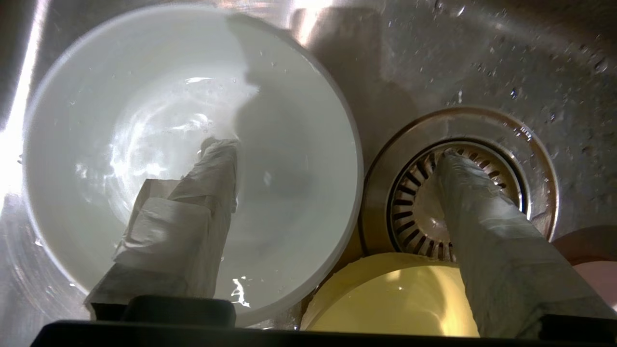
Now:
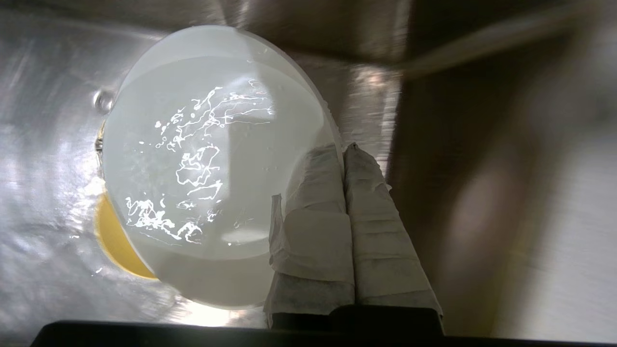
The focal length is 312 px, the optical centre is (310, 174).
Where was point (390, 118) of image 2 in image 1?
out of view
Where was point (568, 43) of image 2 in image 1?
out of view
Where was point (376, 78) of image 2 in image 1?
out of view
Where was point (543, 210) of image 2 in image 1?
out of view
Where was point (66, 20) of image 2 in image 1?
out of view
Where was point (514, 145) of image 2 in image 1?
out of view
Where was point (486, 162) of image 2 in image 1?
out of view
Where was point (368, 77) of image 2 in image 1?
out of view
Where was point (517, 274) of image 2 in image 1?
out of view
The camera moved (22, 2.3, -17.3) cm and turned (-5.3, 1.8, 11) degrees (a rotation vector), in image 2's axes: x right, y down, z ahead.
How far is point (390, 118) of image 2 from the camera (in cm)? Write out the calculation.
In image 1: out of view, so can't triangulate
Depth by eye ≈ 35.7 cm
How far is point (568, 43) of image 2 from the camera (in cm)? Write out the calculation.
In image 1: out of view, so can't triangulate
Depth by eye ≈ 18.1 cm
